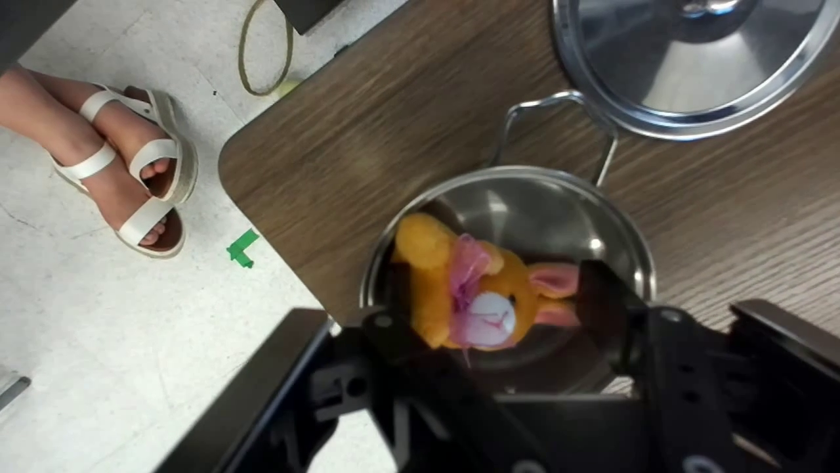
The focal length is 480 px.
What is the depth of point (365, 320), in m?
0.130
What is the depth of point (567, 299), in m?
0.165
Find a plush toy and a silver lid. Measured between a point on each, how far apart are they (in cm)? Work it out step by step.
Plush toy: pixel (516, 278), depth ~ 15.3 cm
Silver lid: pixel (689, 71), depth ~ 15.4 cm
Difference across the image ~ 8.6 cm
Depth difference = 15.4 - 15.3 = 0.1 cm
Straight-line distance = sqrt(difference across the image**2 + depth difference**2) = sqrt(8.6**2 + 0.1**2) = 8.6 cm
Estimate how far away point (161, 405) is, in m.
1.083
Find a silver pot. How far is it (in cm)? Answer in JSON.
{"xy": [544, 203], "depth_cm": 16.3}
